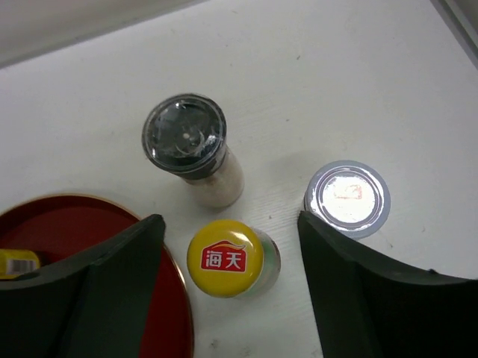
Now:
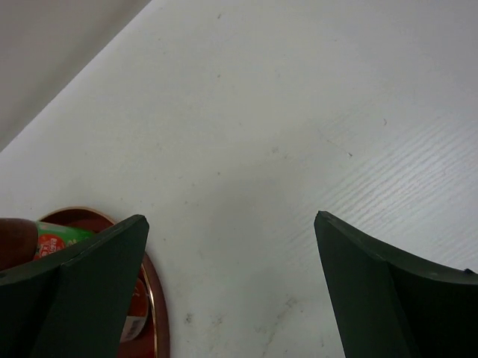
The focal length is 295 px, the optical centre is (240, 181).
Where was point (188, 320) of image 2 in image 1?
[213, 345]
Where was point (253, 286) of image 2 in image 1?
[285, 330]
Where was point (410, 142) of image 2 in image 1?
[436, 253]
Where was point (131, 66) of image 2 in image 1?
[188, 60]
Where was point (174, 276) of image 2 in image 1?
[205, 300]
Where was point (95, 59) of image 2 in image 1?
[141, 26]
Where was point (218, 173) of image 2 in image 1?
[270, 217]
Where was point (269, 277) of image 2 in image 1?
[301, 327]
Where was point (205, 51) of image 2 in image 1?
[277, 86]
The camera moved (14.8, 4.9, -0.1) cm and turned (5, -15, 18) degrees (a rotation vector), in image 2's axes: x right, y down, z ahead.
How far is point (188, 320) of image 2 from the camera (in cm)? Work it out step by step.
Match in image 1: (213, 345)
Lens distortion: small
Corrected for the turn = (213, 345) rotated by (-5, 15, -18) degrees = (352, 374)
Disparity in x = 352 - 188 = 164 px
Pixels from centre = 352 - 240 = 112 px
Depth = (focal length · move right - pixels from centre · move ahead) / disparity = (295 · 14.8 - 112 · (-0.1)) / 164 = (4366 - (-11.2)) / 164 = 4377.2 / 164 = 26.7 cm
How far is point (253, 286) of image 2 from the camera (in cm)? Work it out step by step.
Match in image 1: (285, 330)
Lens distortion: small
Corrected for the turn = (285, 330) rotated by (-5, 15, -18) degrees = (430, 343)
Disparity in x = 430 - 253 = 177 px
Pixels from centre = 430 - 240 = 190 px
Depth = (focal length · move right - pixels from centre · move ahead) / disparity = (295 · 14.8 - 190 · (-0.1)) / 177 = (4366 - (-19)) / 177 = 4385 / 177 = 24.8 cm
